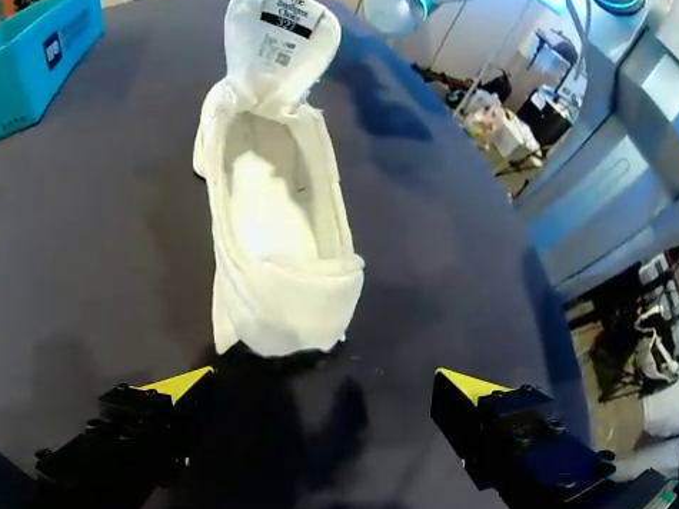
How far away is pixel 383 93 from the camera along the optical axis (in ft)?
1.38

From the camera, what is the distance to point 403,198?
0.31m

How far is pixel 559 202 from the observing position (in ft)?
1.75

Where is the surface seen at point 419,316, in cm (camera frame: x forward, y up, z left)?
(25.0, -5.3, -6.9)

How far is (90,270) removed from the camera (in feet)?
0.60

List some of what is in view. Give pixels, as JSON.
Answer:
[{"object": "desk", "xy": [45, 265]}]

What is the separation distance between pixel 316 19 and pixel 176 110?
23.5 centimetres

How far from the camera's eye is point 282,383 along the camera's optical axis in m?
0.19

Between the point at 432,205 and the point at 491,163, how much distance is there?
1.95 meters

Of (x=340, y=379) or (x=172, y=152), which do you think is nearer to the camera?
(x=340, y=379)

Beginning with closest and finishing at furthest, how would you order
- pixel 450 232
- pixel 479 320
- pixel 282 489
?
1. pixel 282 489
2. pixel 479 320
3. pixel 450 232

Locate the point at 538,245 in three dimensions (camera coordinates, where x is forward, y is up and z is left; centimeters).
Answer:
(59.9, 2.3, -46.7)

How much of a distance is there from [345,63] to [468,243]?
1.199ft

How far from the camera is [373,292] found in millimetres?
248

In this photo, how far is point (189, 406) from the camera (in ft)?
0.26

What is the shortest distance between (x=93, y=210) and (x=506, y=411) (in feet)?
1.03

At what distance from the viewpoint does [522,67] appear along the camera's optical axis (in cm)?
196.2

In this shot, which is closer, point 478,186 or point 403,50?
point 478,186
